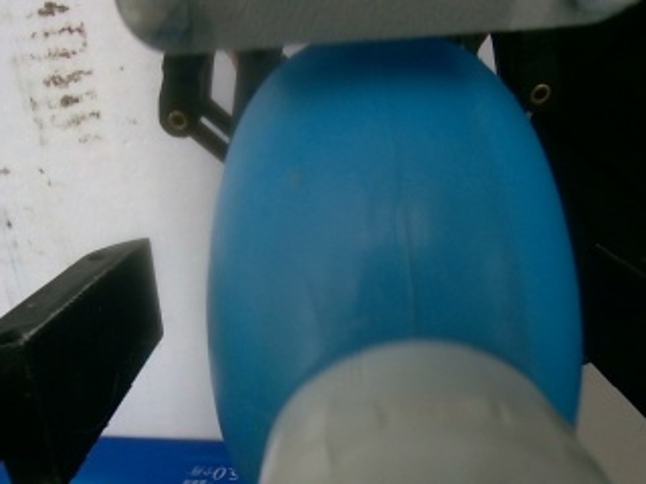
Input: Which is closest to the camera between the spot at pixel (626, 216) and the spot at pixel (142, 180)?
Output: the spot at pixel (142, 180)
Input: Depth of the spot at pixel (41, 273) from the viewer? [mm]
Output: 268mm
Input: Compute the depth of the spot at pixel (198, 349) in camera coordinates. [mm]
Output: 274mm
Input: From where this photo was taken, how far away is the spot at pixel (122, 41)? [mm]
Output: 227mm
Input: What's the depth to the spot at pixel (176, 101)? [mm]
Output: 114mm
